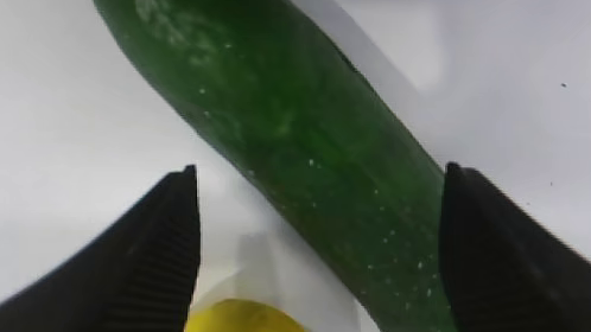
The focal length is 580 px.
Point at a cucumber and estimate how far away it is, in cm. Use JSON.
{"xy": [236, 59], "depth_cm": 12.5}
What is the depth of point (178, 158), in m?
0.159
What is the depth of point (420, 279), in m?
0.146
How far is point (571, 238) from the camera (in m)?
0.227
